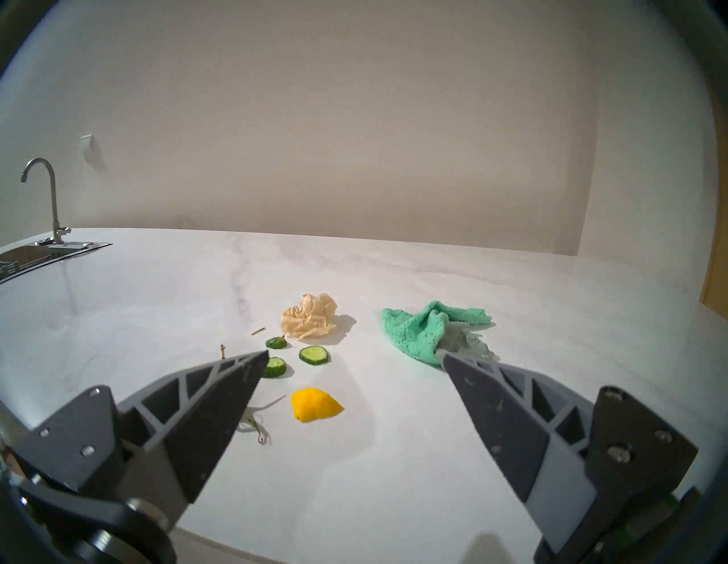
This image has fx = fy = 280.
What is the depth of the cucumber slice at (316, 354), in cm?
28.0
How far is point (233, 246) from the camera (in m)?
0.738
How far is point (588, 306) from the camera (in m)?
0.428
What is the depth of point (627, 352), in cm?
28.4
